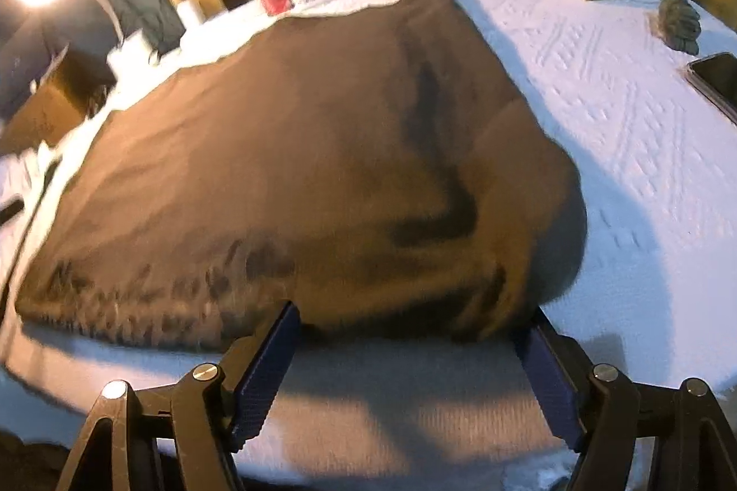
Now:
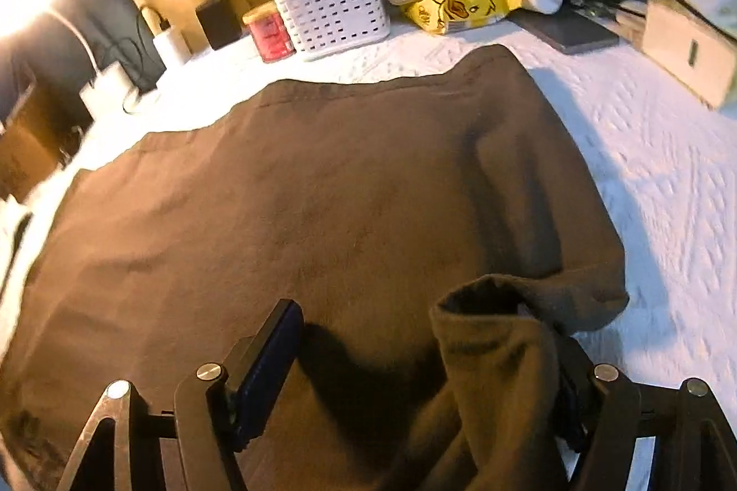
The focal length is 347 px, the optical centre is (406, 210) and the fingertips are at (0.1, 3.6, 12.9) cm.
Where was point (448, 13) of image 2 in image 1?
out of view
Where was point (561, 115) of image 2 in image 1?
[470, 15]
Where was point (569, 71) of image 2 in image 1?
out of view
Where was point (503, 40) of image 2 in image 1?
out of view
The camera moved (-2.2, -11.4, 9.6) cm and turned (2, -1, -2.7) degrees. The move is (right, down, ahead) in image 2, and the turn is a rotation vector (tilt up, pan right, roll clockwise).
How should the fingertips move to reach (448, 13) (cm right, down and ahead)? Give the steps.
Match in image 1: out of view, so can't triangulate
Estimated depth ~ 26.1 cm
Right of the camera ~ 3.6 cm
Down from the camera ~ -16.9 cm
Offset = (right, down, depth) - fingertips = (3.6, -16.9, 26.1) - (0.1, 3.6, 12.9) = (3.5, -20.5, 13.2) cm
Between the fingers? no
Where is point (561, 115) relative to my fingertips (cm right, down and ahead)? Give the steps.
Match in image 1: (470, 15)
Lens distortion: too large to triangulate
Estimated depth ~ 18.5 cm
Right of the camera ~ 9.2 cm
Down from the camera ~ -5.6 cm
Offset = (right, down, depth) - fingertips = (9.2, -5.6, 18.5) - (0.1, 3.6, 12.9) = (9.1, -9.2, 5.6) cm
Between the fingers? no
